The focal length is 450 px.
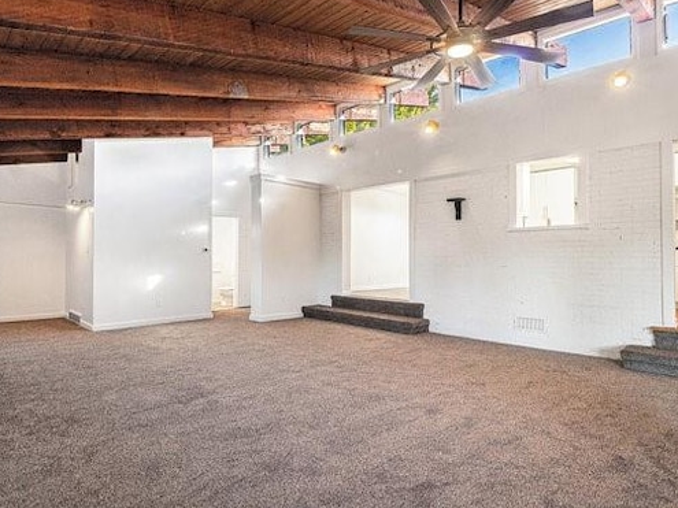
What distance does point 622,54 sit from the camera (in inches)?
197

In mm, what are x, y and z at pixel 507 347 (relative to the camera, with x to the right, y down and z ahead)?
(2148, 1185, 5706)

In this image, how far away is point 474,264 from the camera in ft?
20.6

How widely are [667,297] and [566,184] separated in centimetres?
305

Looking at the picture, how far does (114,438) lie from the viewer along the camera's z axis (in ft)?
9.54

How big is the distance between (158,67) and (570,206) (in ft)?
20.7

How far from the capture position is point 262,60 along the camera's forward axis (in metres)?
4.51

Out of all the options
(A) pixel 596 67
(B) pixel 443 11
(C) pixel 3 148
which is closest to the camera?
(B) pixel 443 11

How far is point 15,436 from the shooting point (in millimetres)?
2956

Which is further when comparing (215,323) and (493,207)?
(215,323)

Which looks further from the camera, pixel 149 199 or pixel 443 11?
pixel 149 199

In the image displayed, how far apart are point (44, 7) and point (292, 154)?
20.9 ft

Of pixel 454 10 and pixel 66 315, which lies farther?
pixel 66 315

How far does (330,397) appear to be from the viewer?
371 cm

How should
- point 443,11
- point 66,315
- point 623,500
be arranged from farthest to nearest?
point 66,315 → point 443,11 → point 623,500

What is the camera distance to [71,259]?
8.58 meters

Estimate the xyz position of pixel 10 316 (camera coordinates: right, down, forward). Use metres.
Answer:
(-6.16, 1.18, 8.45)

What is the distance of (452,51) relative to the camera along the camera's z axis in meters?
3.54

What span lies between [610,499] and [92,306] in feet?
23.7

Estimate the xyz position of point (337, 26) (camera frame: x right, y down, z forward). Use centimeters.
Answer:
(-1, -239, 470)

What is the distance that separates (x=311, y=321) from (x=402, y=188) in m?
4.13

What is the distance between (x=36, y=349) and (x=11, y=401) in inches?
93.7

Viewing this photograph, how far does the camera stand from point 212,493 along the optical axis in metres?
2.21
